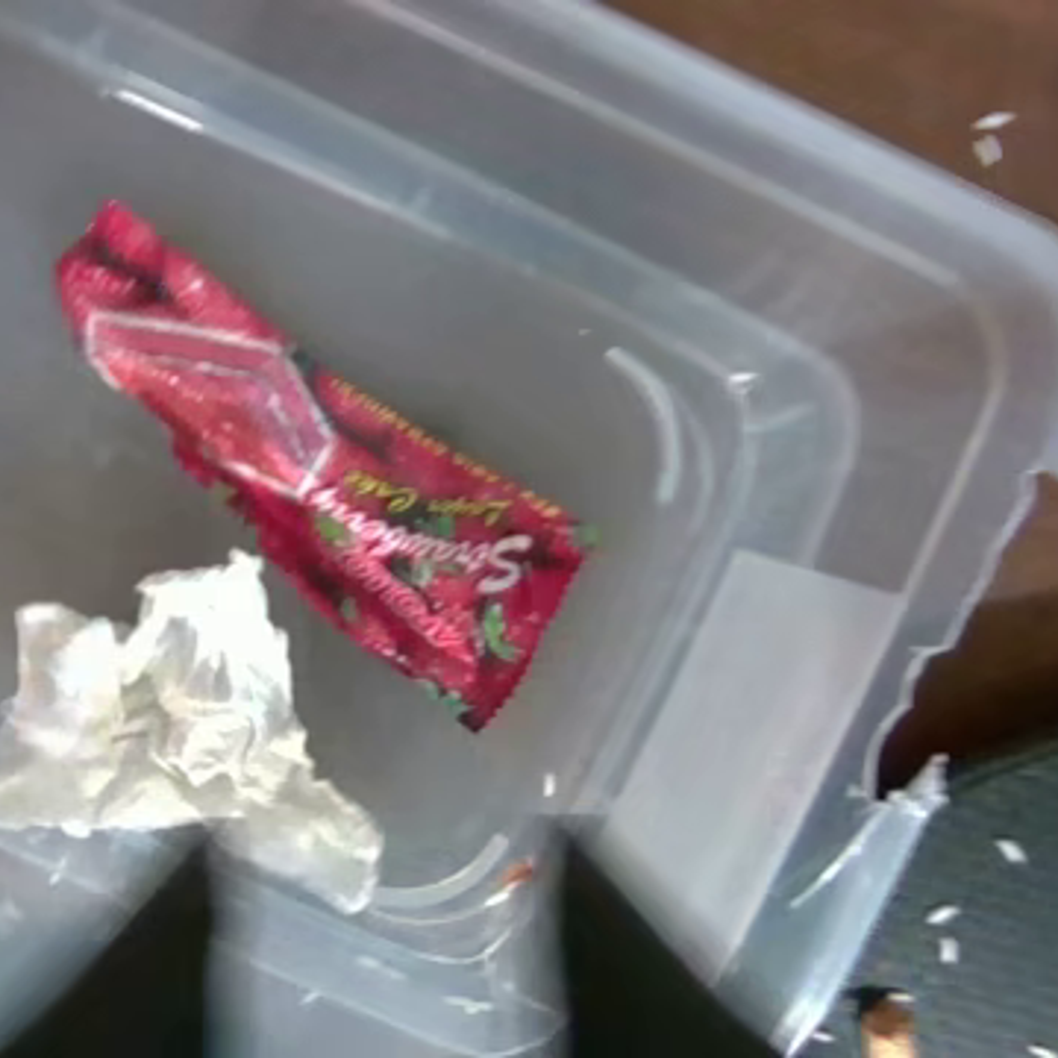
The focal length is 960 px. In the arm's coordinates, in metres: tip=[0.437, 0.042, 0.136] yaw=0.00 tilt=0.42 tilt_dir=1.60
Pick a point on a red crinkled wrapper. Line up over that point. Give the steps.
Red crinkled wrapper: pixel (427, 553)
Where the gripper would land: (395, 660)
Error right in the picture ≈ 0.007 m
Error up in the picture ≈ 0.025 m
Picture right, in the arm's axes = (cos(yaw), sin(yaw)) = (cos(0.00), sin(0.00)) = (1.000, 0.000)
Picture up, in the arm's axes = (-sin(yaw), cos(yaw)) = (0.000, 1.000)
Move = error right · picture right + error up · picture up = 0.007 · (1.000, 0.000) + 0.025 · (0.000, 1.000) = (0.007, 0.025) m
New position = tip + move = (0.437, 0.042) + (0.007, 0.025) = (0.444, 0.067) m
Length of the move = √(0.007² + 0.025²) = 0.026 m
Lined up before the move (within 0.02 m)? 0.026 ≥ 0.02, so no
